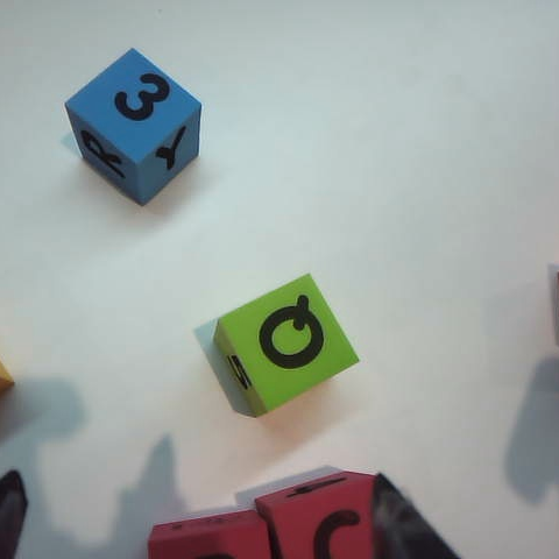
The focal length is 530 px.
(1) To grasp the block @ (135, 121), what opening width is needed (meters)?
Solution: 0.068 meters.
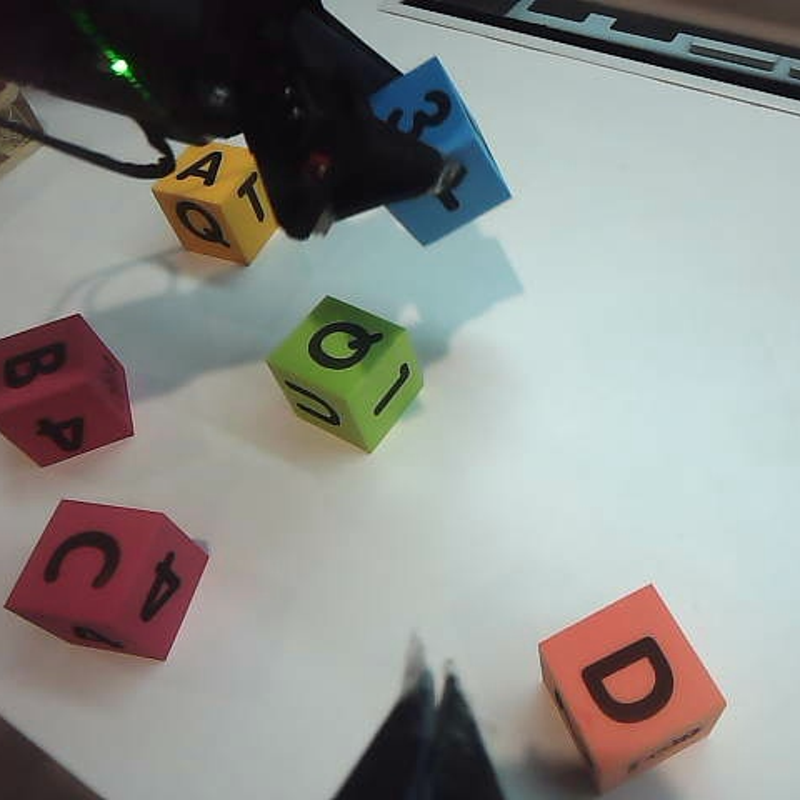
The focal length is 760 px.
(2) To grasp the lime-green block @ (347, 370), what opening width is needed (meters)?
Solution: 0.069 meters.
